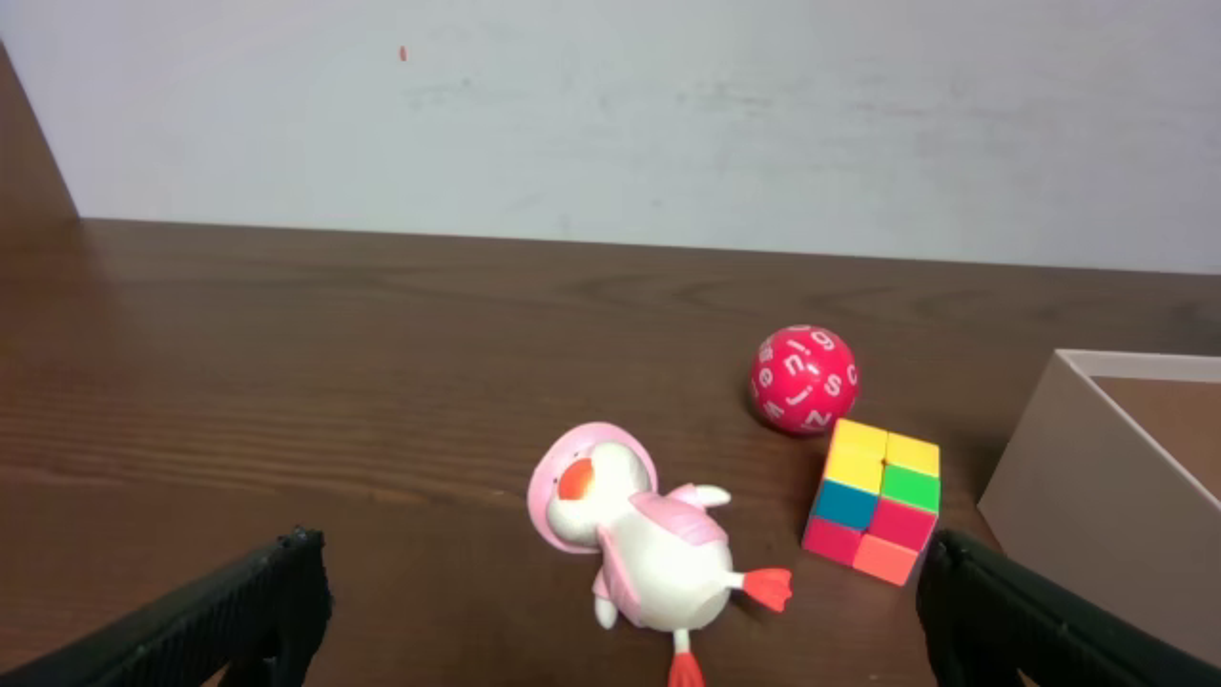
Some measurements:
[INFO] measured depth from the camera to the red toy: 13.6 inches
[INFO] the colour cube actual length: 2.6 inches
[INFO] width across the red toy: 2.3 inches
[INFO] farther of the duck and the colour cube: The colour cube
